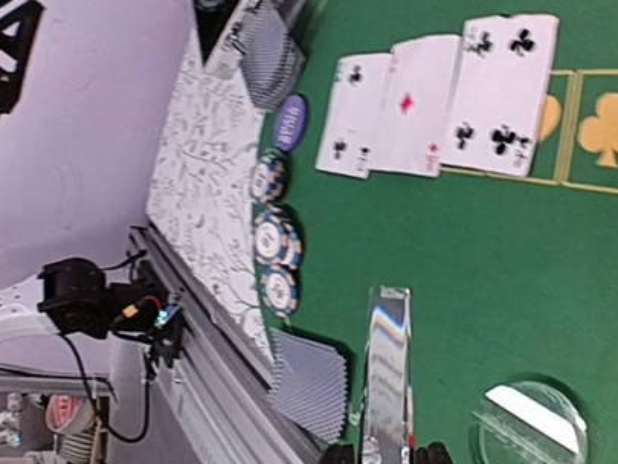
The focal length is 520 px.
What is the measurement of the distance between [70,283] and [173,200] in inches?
6.85

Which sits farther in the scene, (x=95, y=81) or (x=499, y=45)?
(x=95, y=81)

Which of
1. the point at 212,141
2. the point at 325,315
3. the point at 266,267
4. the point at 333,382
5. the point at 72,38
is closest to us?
the point at 333,382

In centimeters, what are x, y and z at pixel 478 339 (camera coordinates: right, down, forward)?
(8.3, 5.4, 24.6)

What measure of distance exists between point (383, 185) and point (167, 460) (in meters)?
0.487

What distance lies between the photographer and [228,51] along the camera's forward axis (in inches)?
20.67

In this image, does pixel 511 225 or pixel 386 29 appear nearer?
pixel 511 225

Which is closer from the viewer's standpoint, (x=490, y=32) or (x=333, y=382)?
(x=490, y=32)

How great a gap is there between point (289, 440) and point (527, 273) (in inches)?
9.59

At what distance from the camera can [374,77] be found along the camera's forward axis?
0.335 metres

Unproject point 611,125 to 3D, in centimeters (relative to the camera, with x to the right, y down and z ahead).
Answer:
(13.0, -4.5, 19.5)

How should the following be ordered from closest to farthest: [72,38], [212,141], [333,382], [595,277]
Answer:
[595,277] → [333,382] → [212,141] → [72,38]

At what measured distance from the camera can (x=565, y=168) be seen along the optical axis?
0.214 m

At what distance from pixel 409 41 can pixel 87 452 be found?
95.7 centimetres

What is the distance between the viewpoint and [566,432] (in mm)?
195

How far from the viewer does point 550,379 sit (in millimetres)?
208

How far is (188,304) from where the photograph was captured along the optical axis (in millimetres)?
581

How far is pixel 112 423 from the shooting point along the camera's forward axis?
86.8cm

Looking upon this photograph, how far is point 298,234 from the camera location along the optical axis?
15.57 inches

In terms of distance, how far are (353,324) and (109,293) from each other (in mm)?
401

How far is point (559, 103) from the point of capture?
21.9 cm

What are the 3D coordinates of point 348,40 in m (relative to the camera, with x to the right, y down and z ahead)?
(0.028, -0.143, 0.371)

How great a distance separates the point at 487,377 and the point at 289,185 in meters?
0.233
